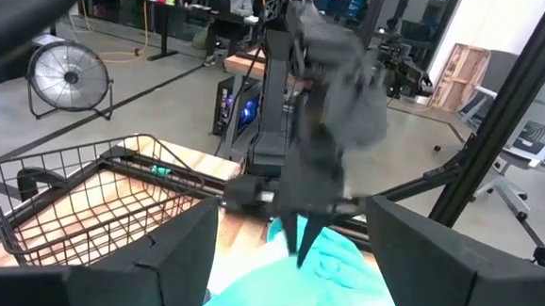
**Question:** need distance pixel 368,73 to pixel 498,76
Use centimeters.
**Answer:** 322.3 cm.

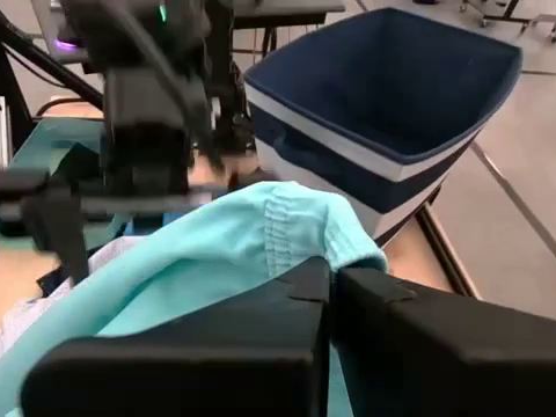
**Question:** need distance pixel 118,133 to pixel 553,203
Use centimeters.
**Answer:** 254.6 cm.

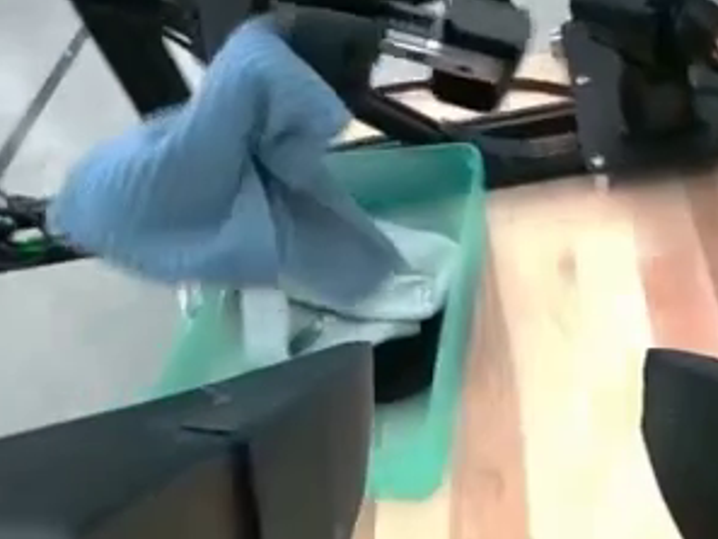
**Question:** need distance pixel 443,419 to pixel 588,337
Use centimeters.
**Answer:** 11.7 cm.

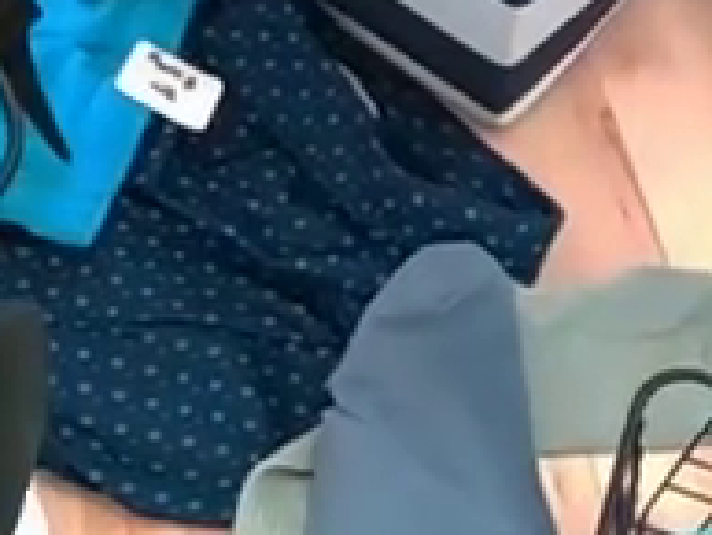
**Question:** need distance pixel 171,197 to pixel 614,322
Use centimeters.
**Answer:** 22.4 cm.

